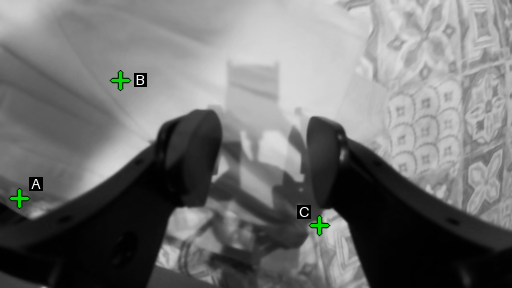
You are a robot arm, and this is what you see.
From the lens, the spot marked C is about 204 millimetres away.
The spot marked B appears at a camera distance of 143 millimetres.
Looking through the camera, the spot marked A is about 142 millimetres away.
